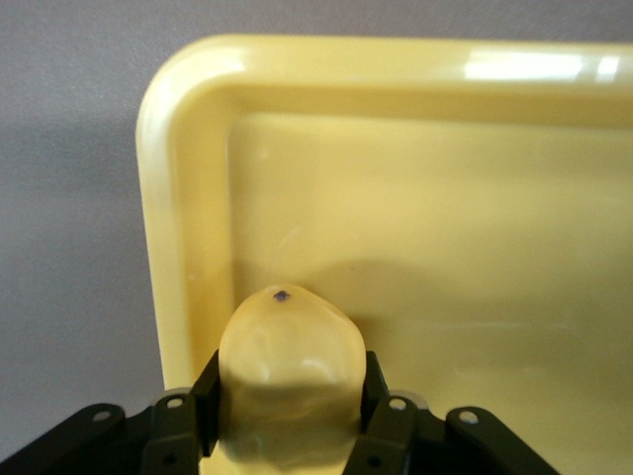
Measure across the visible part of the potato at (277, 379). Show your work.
True size ≈ 4.7 cm
Opposite edges: (220, 379), (365, 379)
Size in the image = 365 - 220 = 145 px
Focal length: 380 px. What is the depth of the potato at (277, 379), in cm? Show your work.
Depth = focal length * true size / size in the image = 380 * 4.7 / 145 = 12.3 cm
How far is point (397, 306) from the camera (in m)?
0.177
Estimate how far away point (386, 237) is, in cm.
16.6
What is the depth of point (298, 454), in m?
0.116
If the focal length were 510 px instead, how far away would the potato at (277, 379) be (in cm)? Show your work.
Depth = focal length * true size / size in the image = 510 * 4.7 / 145 = 16.5 cm
